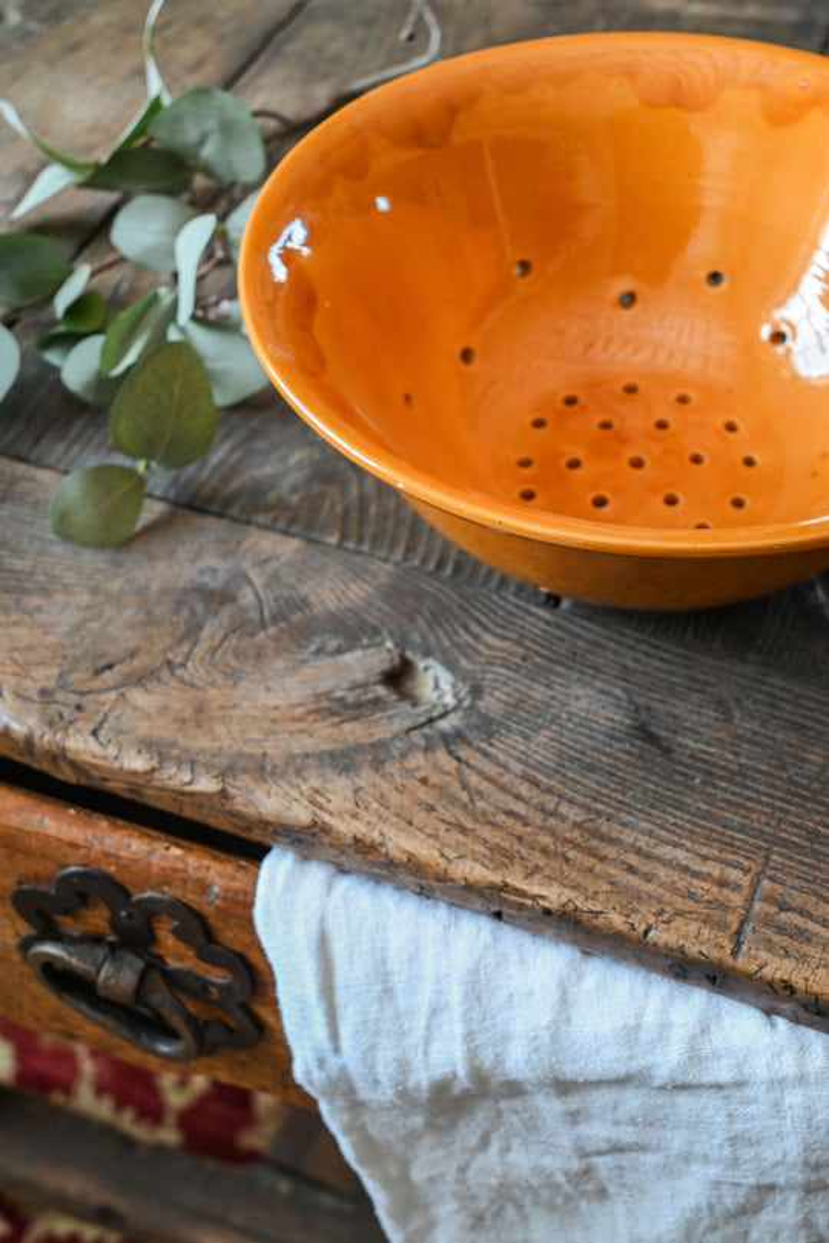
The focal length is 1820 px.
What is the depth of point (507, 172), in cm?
63.2
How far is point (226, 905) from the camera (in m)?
0.586
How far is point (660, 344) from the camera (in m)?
0.642
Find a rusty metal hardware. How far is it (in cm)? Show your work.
Position in the image: (135, 968)
Opposite edges: (13, 891), (258, 1039)
Apparent size = √((258 - 13)² + (1039 - 891)²) = 286 px
Real size ≈ 10.0 cm
Depth = focal length × real size / apparent size = 1820 × 10.0 / 286 = 63.6 cm
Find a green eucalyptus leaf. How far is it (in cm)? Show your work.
Position in the image: (165, 407)
Opposite edges: (154, 461), (180, 341)
Apparent size = √((180 - 154)² + (461 - 341)²) = 123 px
Real size ≈ 4.2 cm
Depth = focal length × real size / apparent size = 1820 × 4.2 / 123 = 62.1 cm
